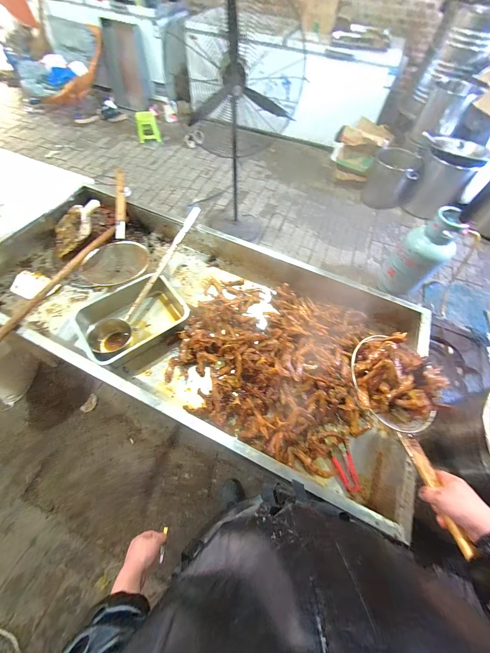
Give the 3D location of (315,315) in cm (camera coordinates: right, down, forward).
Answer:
(30.0, -4.5, 103.8)

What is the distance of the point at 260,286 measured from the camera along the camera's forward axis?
1196 mm

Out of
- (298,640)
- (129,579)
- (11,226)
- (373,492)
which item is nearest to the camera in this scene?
(298,640)

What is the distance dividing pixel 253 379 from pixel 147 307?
586 millimetres

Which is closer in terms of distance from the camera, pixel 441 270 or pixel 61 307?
pixel 61 307

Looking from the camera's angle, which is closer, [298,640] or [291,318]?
[298,640]

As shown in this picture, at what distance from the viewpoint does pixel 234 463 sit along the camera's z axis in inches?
56.26

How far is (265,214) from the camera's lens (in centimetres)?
255.9

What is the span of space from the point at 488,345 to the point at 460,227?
73.1 cm

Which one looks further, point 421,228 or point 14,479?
point 421,228

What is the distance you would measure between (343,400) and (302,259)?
166.1cm

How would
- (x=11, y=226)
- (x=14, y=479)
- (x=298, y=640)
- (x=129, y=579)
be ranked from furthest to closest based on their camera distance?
(x=14, y=479) → (x=11, y=226) → (x=129, y=579) → (x=298, y=640)

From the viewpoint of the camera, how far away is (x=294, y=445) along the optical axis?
83.2cm

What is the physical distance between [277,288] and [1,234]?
135.0 cm

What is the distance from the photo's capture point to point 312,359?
93.5 centimetres

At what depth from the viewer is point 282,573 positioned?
0.24 metres

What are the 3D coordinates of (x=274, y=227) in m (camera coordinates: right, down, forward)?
(0.296, -1.006, 2.483)

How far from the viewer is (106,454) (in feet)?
4.58

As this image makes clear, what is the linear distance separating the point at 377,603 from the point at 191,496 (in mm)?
1363

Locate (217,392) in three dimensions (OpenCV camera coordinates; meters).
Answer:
(-0.099, 0.237, 0.882)

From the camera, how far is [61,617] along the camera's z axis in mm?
1079

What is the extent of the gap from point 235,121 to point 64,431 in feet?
7.52

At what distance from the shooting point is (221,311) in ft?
3.53
